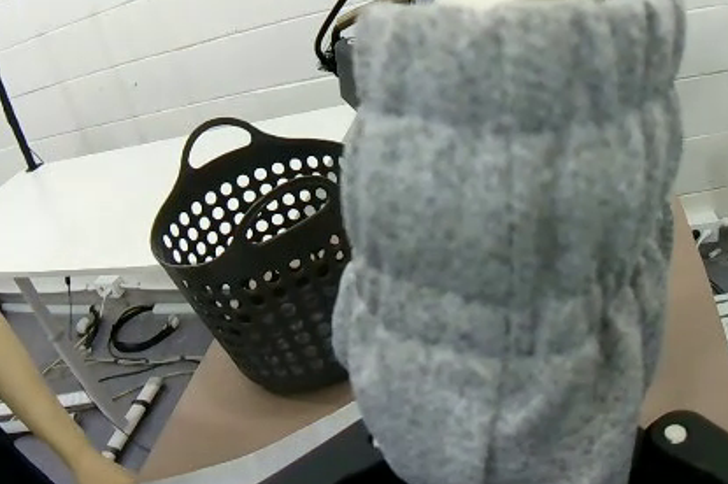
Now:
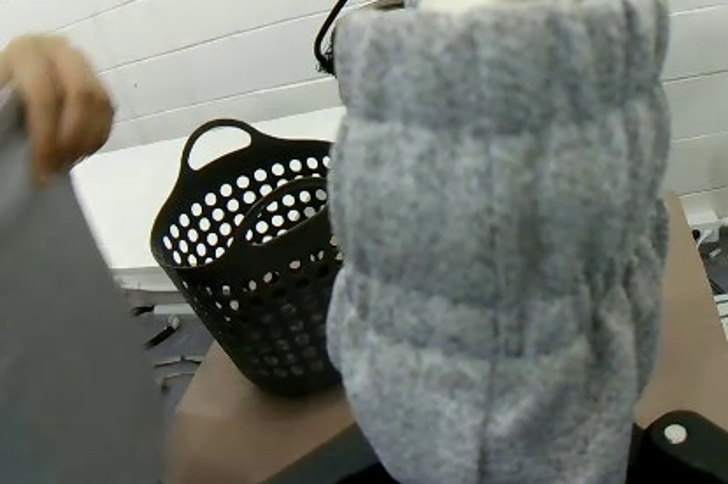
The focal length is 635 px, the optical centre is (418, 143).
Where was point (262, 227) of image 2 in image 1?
[262, 225]
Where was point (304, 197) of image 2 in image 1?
[304, 196]
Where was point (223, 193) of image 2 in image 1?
[223, 192]
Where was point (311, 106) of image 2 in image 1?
[308, 105]
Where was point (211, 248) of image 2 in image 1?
[211, 246]
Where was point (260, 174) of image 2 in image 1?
[260, 173]
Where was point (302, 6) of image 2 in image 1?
[302, 5]
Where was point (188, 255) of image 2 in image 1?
[188, 253]
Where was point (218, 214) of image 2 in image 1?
[218, 213]
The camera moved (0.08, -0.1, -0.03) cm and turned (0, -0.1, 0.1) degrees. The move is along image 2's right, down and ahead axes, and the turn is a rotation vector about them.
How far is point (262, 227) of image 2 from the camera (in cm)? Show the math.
In image 1: (262, 225)
Lens distortion: small
Corrected for the turn = (262, 225) rotated by (0, 0.1, -0.1) degrees = (263, 225)
Shift in y = 225 - 227 = -2 px, too small to triangulate
Depth: about 78.0 cm
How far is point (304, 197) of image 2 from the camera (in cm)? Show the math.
In image 1: (304, 196)
Lens distortion: small
Corrected for the turn = (304, 196) rotated by (0, 0.1, -0.1) degrees = (305, 196)
Shift in x = 305 - 304 = 1 px, too small to triangulate
Depth: about 77.5 cm
